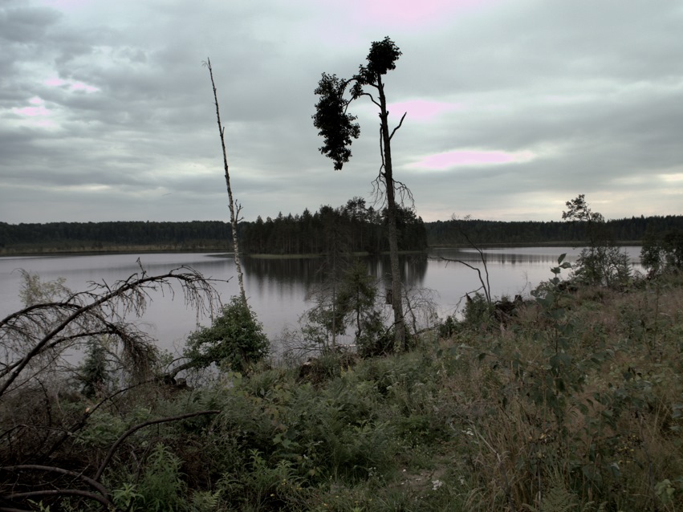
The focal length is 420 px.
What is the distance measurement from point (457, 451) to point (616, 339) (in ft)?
12.3

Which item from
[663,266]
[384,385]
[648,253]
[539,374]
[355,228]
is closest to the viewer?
[539,374]

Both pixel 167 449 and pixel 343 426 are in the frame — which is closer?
pixel 167 449

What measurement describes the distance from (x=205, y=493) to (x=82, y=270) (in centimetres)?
6557

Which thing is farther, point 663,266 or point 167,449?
point 663,266

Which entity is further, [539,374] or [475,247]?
[475,247]

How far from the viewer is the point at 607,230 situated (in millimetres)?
24345

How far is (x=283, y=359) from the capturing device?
15.0 m

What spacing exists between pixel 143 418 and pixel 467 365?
13.2 feet

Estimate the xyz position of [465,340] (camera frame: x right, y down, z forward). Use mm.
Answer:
(2259, 1539, 7562)

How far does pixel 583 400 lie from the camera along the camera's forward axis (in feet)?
12.6

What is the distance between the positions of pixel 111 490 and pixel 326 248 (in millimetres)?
61146

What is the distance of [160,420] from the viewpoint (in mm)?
3247

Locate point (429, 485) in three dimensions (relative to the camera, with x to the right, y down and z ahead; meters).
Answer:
(0.75, 1.94, 3.52)

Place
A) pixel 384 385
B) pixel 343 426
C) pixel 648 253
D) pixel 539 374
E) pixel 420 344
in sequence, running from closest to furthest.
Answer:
pixel 539 374
pixel 343 426
pixel 384 385
pixel 420 344
pixel 648 253

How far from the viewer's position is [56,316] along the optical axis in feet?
11.3

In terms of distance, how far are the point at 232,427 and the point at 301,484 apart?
3.15ft

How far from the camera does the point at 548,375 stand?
296cm

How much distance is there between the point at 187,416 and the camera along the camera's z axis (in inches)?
132

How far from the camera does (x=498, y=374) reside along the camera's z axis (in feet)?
15.6

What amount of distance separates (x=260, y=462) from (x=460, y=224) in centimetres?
830

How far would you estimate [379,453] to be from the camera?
4.19 meters

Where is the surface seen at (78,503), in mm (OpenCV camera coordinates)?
(-1942, 1826, 3060)
